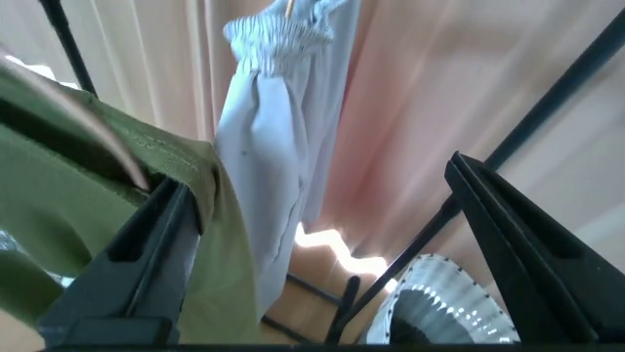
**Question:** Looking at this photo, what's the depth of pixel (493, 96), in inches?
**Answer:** 24.3 in.

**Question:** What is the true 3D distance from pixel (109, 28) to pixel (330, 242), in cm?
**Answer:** 91.7 cm.

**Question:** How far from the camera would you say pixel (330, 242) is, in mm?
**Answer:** 1121 mm.

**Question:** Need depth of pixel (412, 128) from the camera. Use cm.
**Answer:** 74.5 cm.

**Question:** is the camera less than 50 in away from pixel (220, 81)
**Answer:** Yes.

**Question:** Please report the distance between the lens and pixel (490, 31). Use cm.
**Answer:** 54.3 cm.

